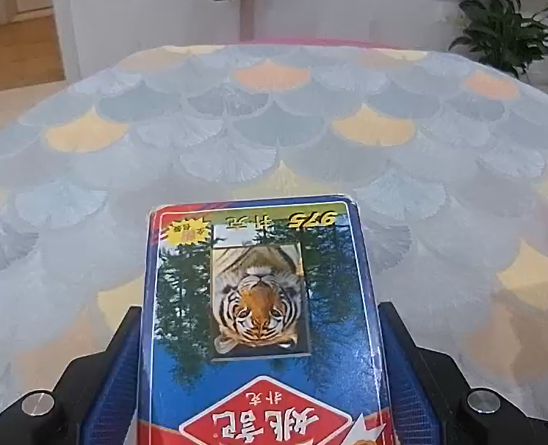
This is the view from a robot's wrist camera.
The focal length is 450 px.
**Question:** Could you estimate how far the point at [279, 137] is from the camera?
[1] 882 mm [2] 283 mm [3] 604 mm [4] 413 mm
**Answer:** 2

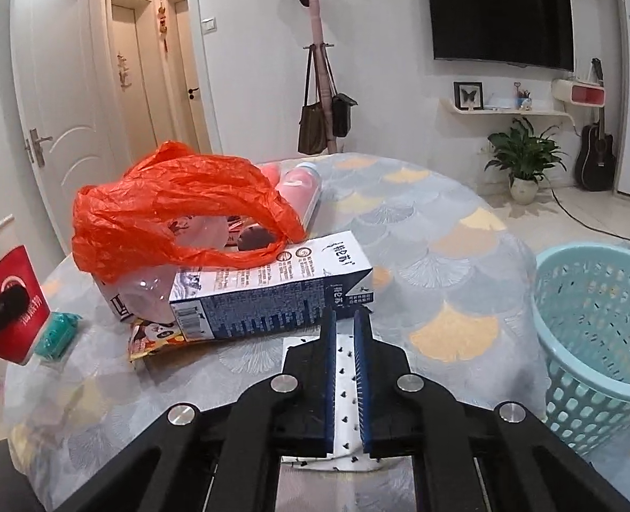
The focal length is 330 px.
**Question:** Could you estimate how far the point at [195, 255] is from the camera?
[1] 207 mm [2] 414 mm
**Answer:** 1

